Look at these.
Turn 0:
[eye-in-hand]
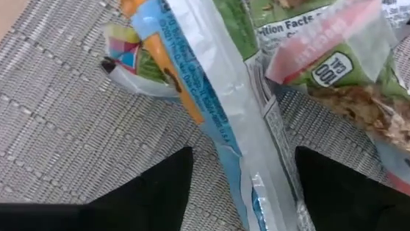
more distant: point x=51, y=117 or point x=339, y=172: Point x=51, y=117.
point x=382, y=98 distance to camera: 0.079m.
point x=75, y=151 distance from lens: 0.103m.
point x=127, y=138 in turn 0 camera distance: 0.106m.
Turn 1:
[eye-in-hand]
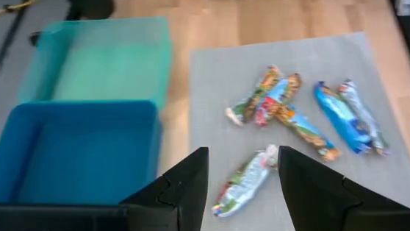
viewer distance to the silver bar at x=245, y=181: 0.369m.
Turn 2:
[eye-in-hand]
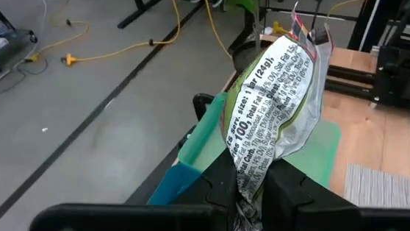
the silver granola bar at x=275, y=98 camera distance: 0.083m.
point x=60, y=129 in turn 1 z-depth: 0.463m.
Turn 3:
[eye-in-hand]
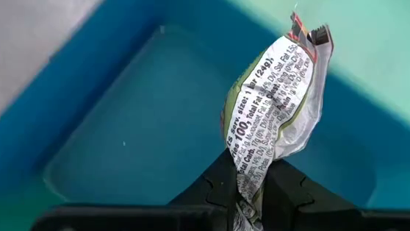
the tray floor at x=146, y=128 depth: 0.195m.
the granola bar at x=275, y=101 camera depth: 0.082m.
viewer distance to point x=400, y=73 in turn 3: 0.210m.
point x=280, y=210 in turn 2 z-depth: 0.066m.
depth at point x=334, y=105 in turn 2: 0.537m.
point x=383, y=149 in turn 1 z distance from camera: 0.356m.
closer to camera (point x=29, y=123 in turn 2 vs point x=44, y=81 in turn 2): Point x=29, y=123 in turn 2.
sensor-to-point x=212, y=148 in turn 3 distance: 0.195m.
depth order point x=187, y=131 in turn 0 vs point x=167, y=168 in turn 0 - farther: Point x=187, y=131 in turn 0.
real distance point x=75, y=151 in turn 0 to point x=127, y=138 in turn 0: 0.022m.
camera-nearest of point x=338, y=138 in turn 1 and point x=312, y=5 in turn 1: Point x=338, y=138 in turn 1.
